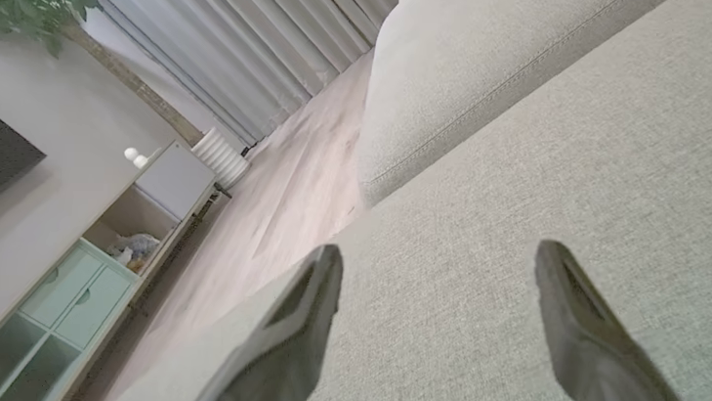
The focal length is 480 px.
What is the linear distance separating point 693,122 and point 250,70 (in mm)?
4013

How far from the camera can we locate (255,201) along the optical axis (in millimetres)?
2733

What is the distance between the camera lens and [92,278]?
2314 millimetres

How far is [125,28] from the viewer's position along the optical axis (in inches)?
156.33

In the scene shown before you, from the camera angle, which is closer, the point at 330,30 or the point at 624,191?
the point at 624,191

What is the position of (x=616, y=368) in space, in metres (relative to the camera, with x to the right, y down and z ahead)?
(0.039, 0.025, 0.067)

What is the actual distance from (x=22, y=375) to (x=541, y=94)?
95.98 inches

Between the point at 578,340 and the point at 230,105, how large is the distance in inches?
168.65

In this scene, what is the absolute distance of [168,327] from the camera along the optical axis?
7.099 ft

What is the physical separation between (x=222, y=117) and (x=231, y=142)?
0.220 metres

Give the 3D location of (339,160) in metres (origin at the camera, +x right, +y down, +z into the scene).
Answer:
(-0.067, -0.170, 2.136)

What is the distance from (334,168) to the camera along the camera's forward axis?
2091 millimetres

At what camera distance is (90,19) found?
12.501 ft

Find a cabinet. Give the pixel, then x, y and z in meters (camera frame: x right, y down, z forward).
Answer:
(52, 328), at (-1.198, 0.511, 2.076)

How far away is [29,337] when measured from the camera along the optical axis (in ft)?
6.840

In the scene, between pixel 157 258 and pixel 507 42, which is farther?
pixel 157 258

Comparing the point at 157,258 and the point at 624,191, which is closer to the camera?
the point at 624,191

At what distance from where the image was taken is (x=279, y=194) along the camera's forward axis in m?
2.445
